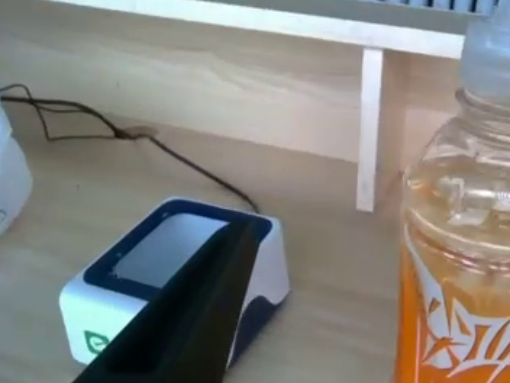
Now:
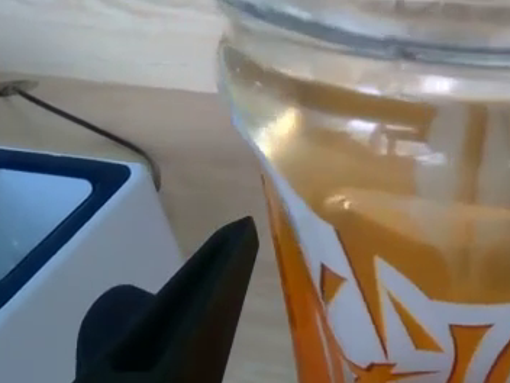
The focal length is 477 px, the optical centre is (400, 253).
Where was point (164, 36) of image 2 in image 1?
[262, 106]
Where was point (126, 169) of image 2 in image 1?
[269, 222]
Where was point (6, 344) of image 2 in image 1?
hidden
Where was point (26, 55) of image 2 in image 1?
[150, 108]
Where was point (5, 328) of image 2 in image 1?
hidden
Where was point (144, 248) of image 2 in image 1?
[272, 274]
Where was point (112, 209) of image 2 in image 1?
[262, 248]
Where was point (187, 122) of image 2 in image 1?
[276, 175]
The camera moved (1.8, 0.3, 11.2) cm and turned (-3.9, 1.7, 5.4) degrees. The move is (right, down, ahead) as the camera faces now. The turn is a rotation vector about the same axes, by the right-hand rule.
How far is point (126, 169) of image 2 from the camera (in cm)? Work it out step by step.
Same point in image 1: (269, 222)
Lens distortion: small
Corrected for the turn = (269, 222) rotated by (3.9, -1.7, -5.4) degrees = (249, 202)
Disparity in x = 249 - 126 = 123 px
Pixels from centre = 249 - 400 = -151 px
Depth = (focal length * move right - pixels from centre * move ahead) / disparity = (477 * 1.8 - (-151) * 11.2) / 123 = (858.6 - (-1691.2)) / 123 = 2549.8 / 123 = 20.7 cm
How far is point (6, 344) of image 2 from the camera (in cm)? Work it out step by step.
Same point in image 1: hidden, so can't triangulate
Depth by eye: about 15.3 cm
